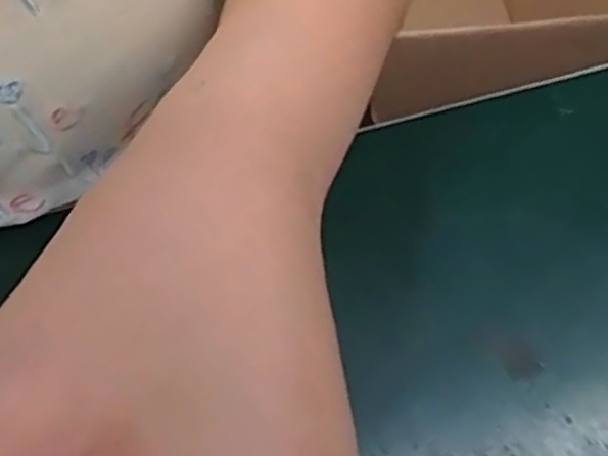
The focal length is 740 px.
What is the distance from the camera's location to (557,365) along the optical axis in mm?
296

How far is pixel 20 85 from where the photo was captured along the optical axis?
194 millimetres

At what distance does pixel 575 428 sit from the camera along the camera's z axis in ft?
0.952

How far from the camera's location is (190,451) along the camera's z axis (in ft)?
0.373

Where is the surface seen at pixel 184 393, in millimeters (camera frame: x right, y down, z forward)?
(-19, 24, 116)

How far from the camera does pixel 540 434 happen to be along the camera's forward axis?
0.289 meters

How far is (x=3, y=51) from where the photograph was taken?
0.184 metres

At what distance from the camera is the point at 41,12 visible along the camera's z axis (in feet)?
0.591

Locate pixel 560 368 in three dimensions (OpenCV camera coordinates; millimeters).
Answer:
(94, 50, 295)

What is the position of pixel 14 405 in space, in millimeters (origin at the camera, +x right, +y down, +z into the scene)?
(-46, 27, 118)

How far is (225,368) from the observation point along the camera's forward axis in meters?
0.119

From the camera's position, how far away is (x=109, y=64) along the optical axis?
0.683ft
